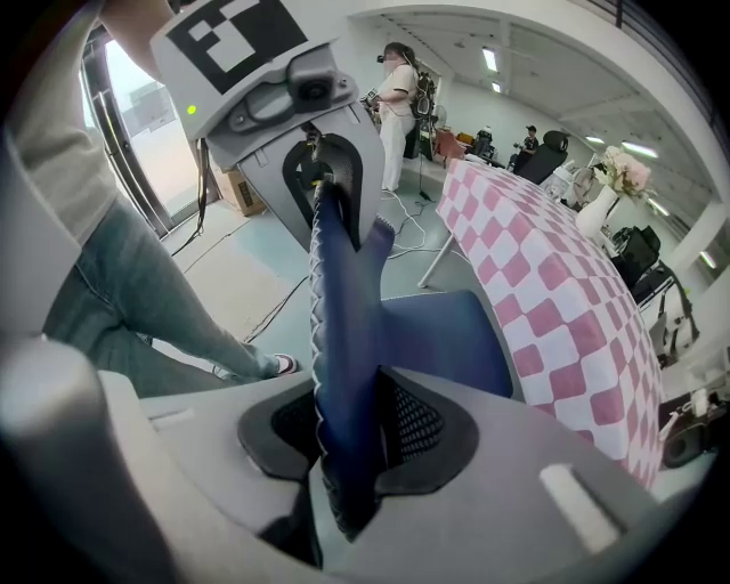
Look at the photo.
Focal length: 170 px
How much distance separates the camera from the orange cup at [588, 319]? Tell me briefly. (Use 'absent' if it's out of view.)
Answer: absent
